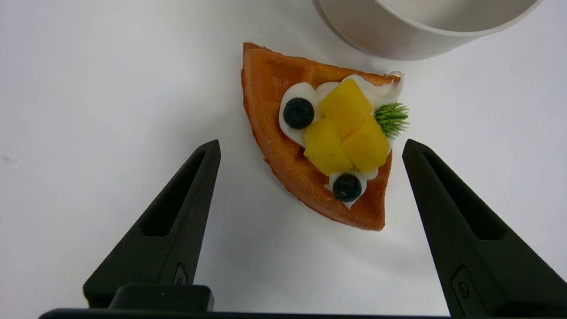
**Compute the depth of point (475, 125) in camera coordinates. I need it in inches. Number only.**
8.5

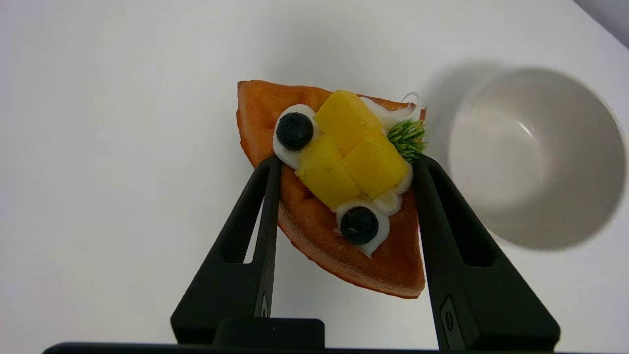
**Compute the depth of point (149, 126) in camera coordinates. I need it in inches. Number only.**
10.7

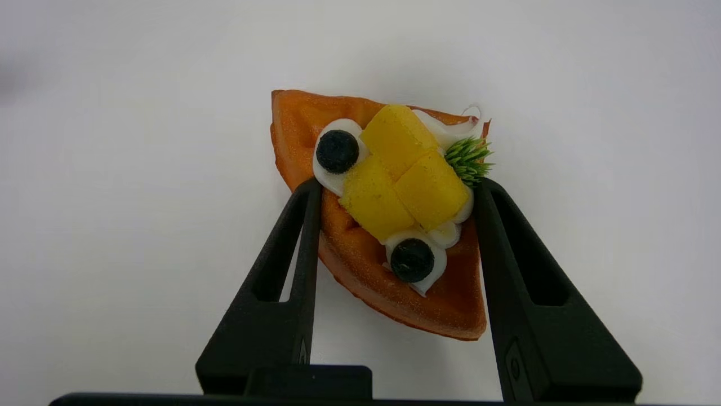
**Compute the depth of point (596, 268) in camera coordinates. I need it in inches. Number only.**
7.7

